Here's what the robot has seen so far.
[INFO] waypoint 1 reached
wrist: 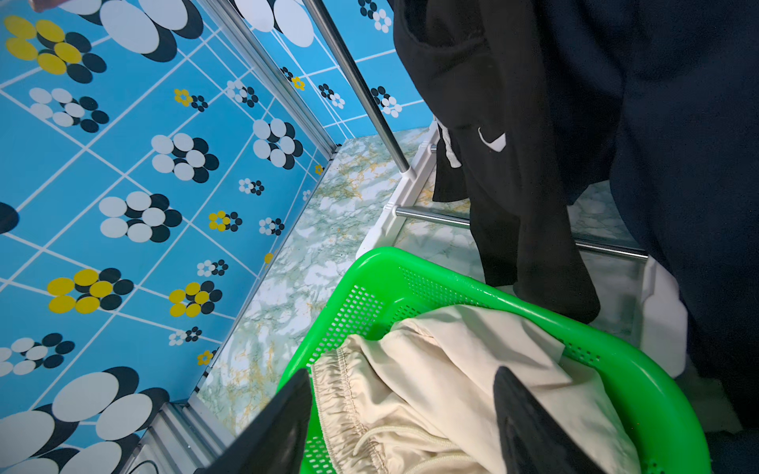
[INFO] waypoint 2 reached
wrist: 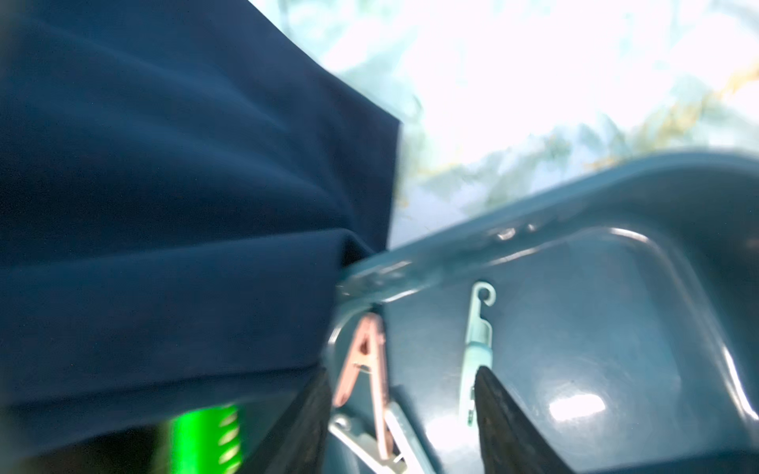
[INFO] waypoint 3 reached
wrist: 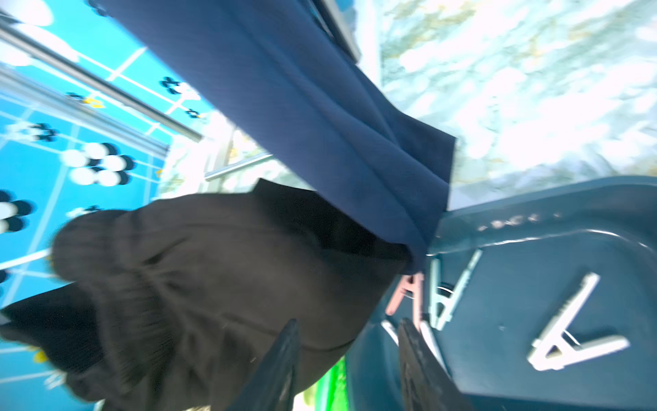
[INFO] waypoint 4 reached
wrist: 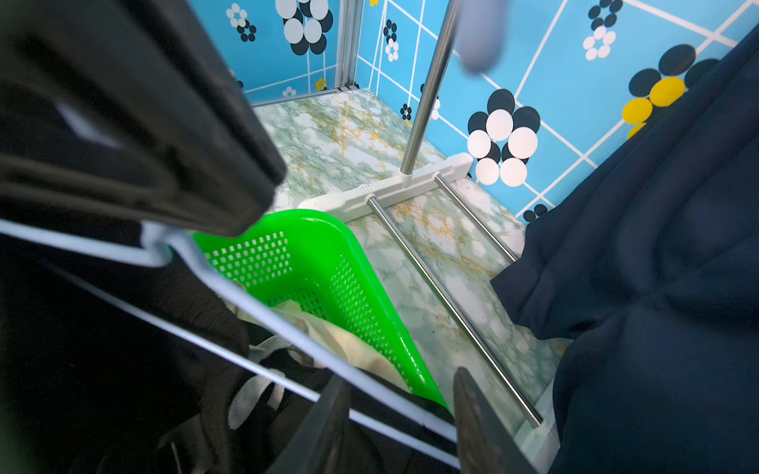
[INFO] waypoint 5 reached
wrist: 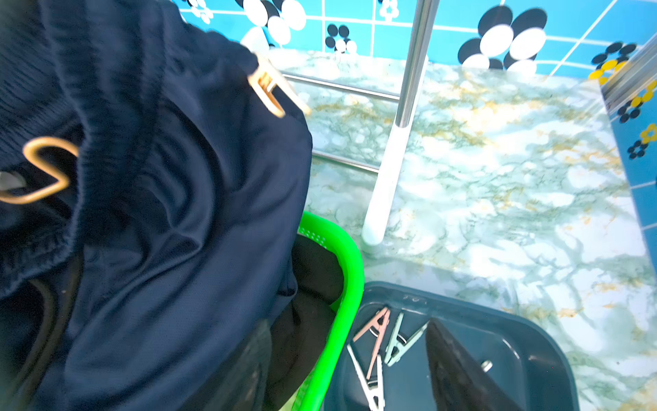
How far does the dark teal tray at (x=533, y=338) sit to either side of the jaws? Something like 22.3 cm to the right.
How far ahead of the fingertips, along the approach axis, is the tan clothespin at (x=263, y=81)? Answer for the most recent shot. 12.5 cm or so.
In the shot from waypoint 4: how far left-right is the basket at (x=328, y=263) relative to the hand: Close to 8.4 cm to the left.
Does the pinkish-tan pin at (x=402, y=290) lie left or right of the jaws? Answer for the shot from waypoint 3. My answer: right.
